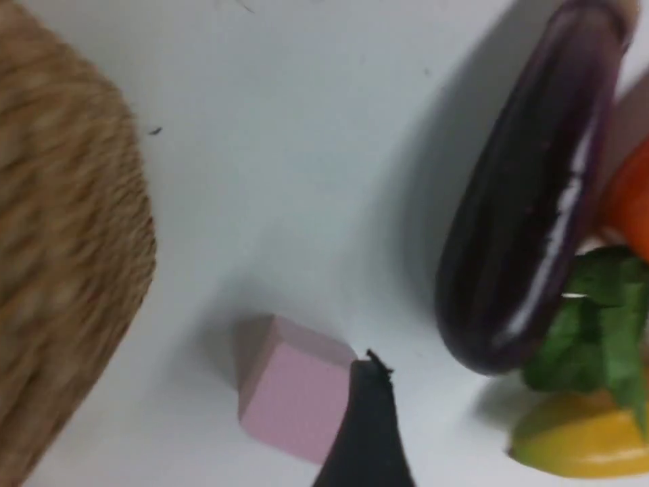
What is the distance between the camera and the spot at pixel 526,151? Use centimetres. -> ~23 cm.
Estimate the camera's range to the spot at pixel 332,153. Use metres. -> ~0.25 m.
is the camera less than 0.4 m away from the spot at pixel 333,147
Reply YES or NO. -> YES.
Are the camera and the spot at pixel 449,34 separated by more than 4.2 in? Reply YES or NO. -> YES.
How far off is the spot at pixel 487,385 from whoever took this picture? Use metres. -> ~0.27 m.
